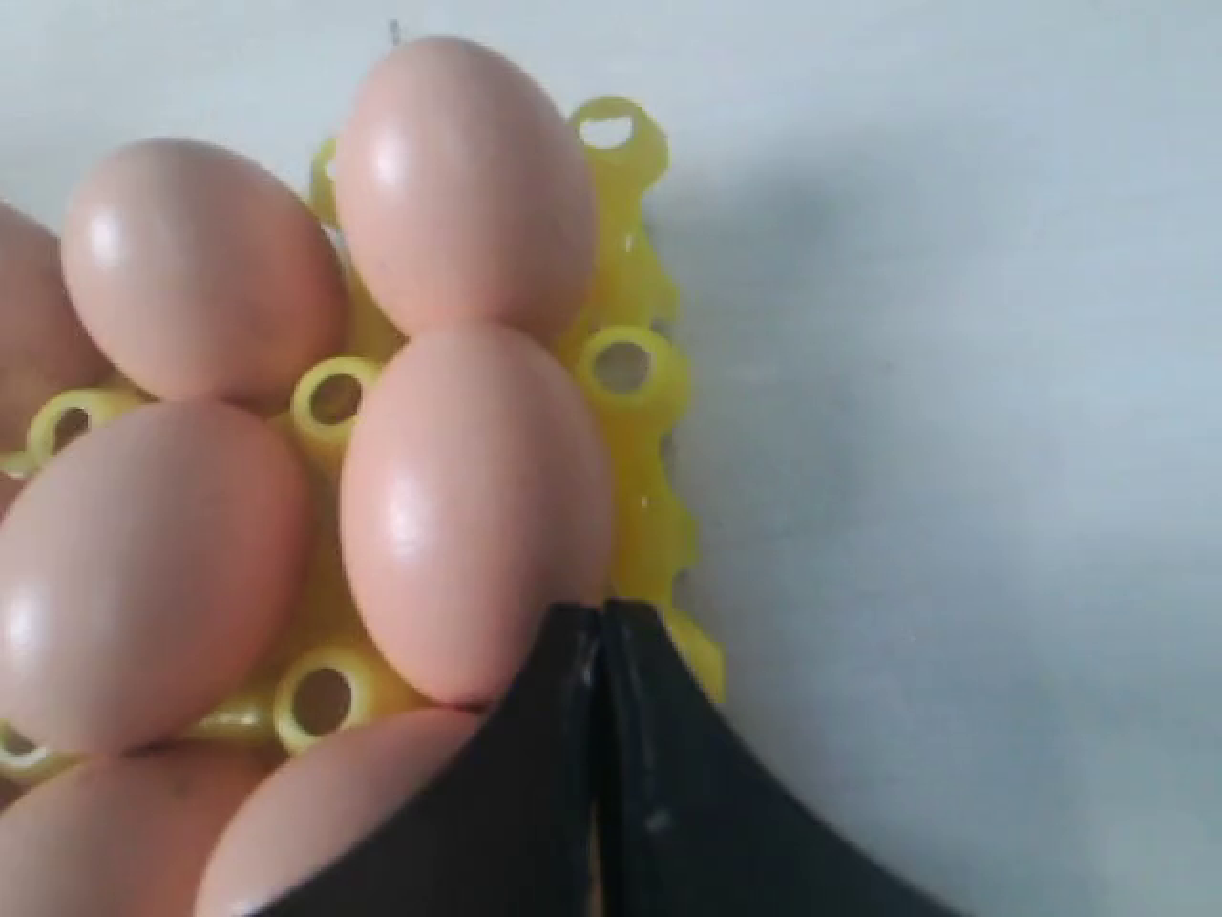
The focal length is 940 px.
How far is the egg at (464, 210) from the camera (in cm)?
13.9
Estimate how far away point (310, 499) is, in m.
0.14
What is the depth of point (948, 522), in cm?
18.1
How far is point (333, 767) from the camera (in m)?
0.11
